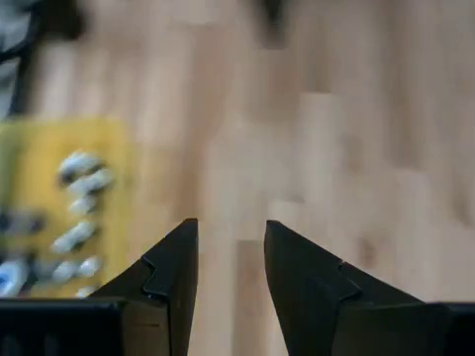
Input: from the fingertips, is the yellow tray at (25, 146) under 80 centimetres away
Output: yes
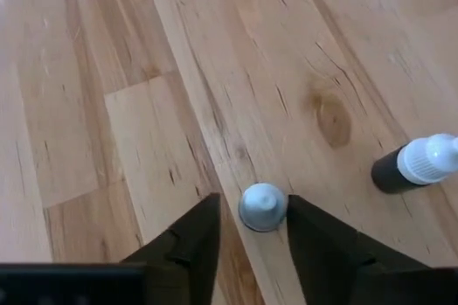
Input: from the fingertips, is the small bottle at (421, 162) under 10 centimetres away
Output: yes
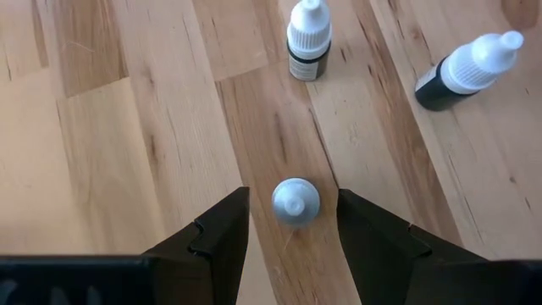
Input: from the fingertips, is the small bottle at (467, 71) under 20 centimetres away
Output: yes
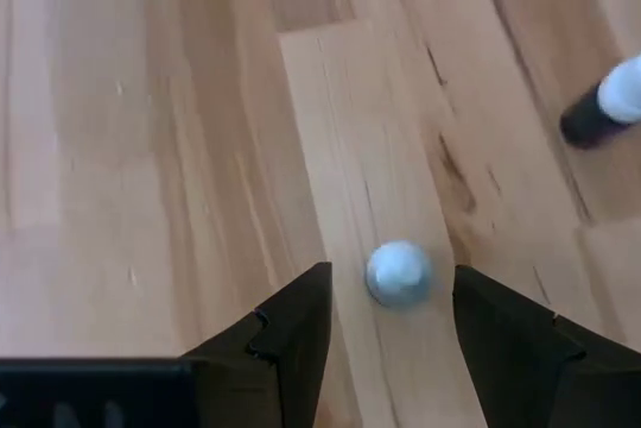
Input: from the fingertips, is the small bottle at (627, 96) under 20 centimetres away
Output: yes
